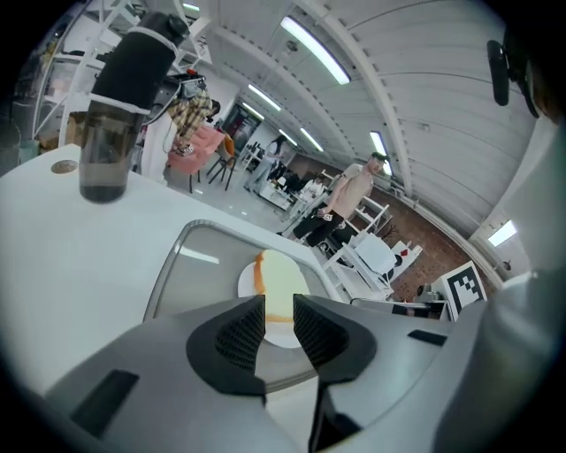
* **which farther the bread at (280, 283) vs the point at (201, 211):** the point at (201, 211)
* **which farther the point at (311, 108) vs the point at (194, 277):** the point at (311, 108)
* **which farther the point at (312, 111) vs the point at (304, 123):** the point at (304, 123)
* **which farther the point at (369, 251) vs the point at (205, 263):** the point at (369, 251)
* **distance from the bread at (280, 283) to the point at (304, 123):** 573.8 cm
